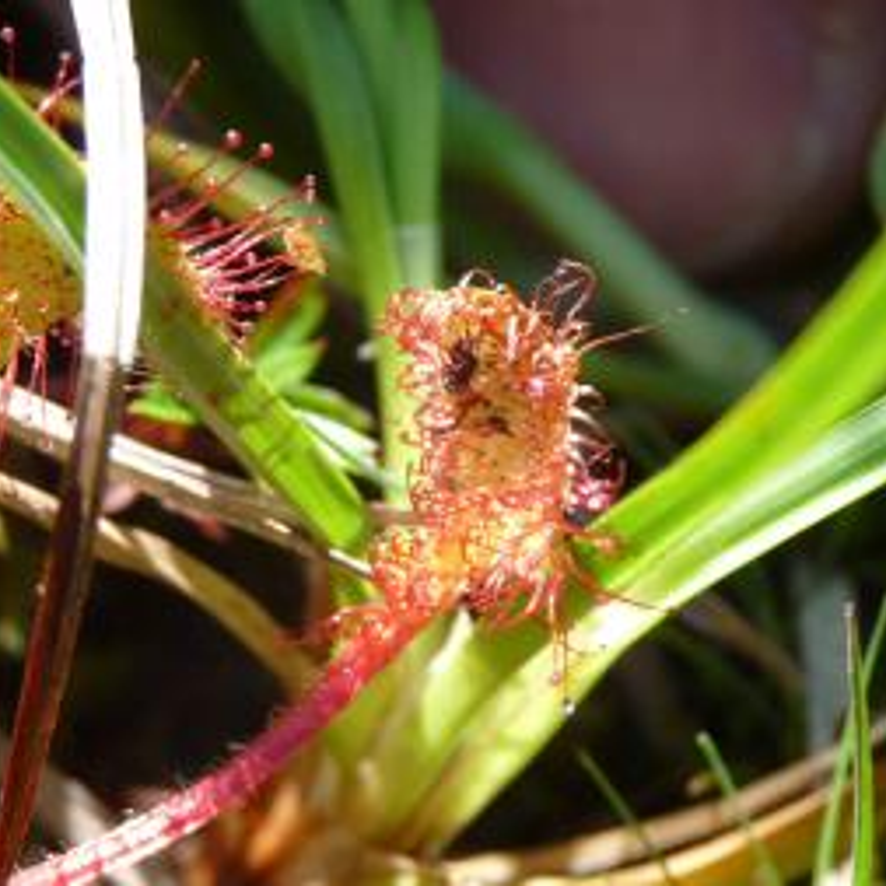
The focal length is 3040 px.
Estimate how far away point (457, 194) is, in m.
0.13
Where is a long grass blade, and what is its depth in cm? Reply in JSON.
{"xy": [849, 747], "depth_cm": 10.0}
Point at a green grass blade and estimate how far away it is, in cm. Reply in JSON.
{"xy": [604, 246], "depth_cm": 12.9}
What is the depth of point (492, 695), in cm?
10.9
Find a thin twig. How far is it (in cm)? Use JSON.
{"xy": [106, 541], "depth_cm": 11.0}
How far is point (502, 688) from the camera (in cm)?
10.9
